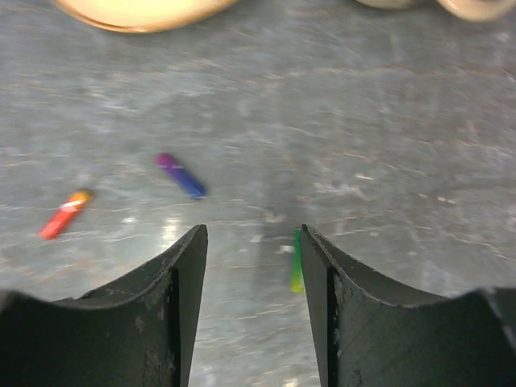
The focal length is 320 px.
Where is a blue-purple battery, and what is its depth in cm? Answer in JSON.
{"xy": [165, 160], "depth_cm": 22.6}
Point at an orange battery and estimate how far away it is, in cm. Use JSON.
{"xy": [77, 201], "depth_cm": 22.5}
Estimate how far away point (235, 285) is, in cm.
22.7
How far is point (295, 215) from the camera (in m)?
0.23
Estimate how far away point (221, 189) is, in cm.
23.2
